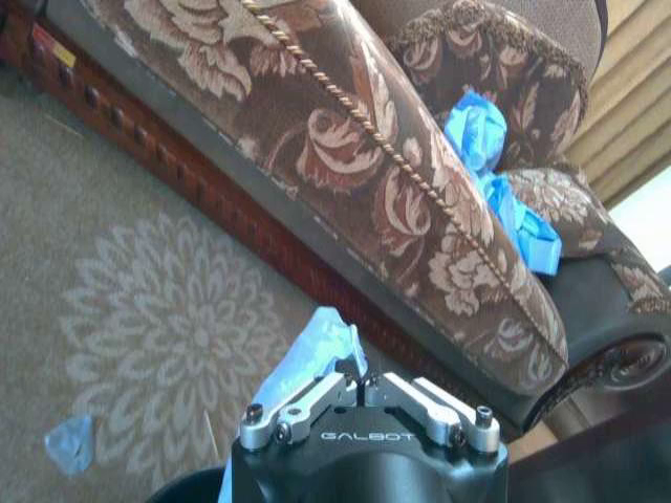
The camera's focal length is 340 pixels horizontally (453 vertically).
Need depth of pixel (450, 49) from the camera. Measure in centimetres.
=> 110.7
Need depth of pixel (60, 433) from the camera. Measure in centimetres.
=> 45.9
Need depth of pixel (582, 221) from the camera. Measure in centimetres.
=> 109.3
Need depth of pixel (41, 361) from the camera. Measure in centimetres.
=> 47.6
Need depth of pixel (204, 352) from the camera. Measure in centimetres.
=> 66.5
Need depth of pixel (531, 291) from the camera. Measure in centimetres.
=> 86.9
